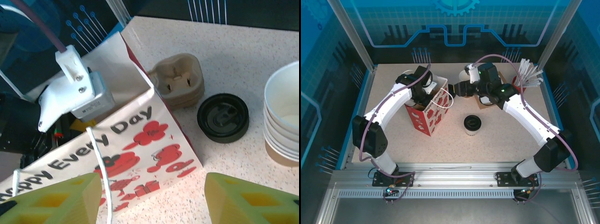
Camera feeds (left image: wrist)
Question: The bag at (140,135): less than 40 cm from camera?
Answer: Yes

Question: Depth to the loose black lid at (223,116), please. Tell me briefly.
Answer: 34.9 cm or so.

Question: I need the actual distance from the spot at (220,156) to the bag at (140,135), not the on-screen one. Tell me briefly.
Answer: About 22.6 cm.

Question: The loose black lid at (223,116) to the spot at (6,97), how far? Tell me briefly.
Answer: About 33.0 cm apart.

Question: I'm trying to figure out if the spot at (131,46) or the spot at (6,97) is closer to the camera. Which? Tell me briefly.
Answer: I'd say the spot at (6,97).

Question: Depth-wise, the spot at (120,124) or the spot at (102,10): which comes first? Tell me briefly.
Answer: The spot at (120,124) is in front.

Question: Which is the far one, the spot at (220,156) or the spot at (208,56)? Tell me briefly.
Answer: That would be the spot at (208,56).

